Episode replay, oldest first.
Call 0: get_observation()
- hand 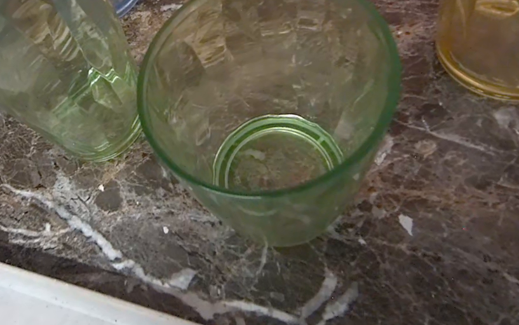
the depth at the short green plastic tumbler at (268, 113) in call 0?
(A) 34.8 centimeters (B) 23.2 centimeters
B

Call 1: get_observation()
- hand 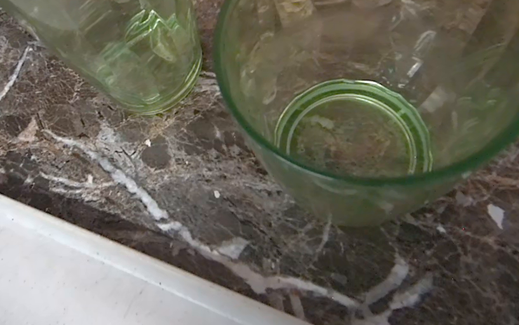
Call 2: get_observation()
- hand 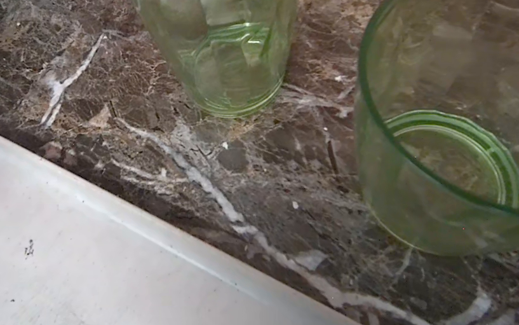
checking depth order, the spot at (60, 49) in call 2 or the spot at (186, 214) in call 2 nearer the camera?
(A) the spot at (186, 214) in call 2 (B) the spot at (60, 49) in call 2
A

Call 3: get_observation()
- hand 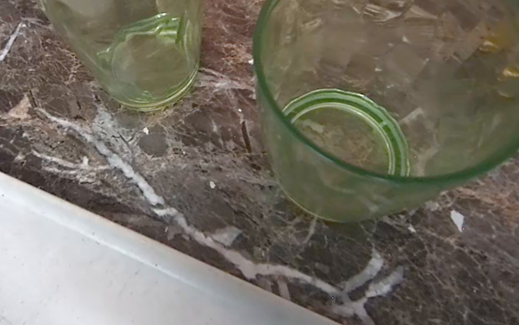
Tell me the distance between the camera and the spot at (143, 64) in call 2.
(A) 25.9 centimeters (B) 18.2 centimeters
A

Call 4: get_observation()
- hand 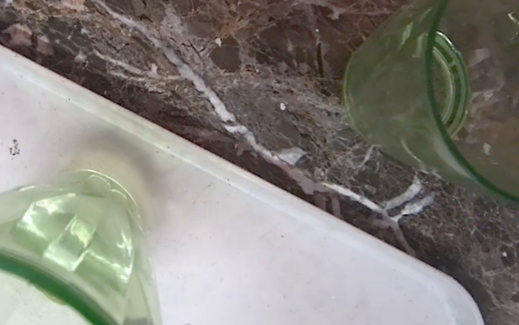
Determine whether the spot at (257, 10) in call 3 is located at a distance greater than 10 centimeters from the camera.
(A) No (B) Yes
B

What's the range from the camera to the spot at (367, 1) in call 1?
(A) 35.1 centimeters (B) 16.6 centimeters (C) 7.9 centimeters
B

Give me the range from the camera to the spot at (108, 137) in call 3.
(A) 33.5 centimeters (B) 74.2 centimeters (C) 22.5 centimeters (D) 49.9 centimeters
C

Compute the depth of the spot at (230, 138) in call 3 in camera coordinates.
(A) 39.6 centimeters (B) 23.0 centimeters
B

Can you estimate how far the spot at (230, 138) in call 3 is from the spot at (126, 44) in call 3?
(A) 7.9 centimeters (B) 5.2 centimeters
A

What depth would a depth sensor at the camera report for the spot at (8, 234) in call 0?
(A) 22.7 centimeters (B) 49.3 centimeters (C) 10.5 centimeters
A

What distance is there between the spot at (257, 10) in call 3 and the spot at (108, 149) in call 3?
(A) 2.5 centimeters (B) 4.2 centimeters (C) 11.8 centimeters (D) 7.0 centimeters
C

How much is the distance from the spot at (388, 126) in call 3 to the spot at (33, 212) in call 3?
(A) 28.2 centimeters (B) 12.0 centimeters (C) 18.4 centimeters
C

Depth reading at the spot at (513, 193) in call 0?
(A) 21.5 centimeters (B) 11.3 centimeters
A

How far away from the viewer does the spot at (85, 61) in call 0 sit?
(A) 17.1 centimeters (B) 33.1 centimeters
A

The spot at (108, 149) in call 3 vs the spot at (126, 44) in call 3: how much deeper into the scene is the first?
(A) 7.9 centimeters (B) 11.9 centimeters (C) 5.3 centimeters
C

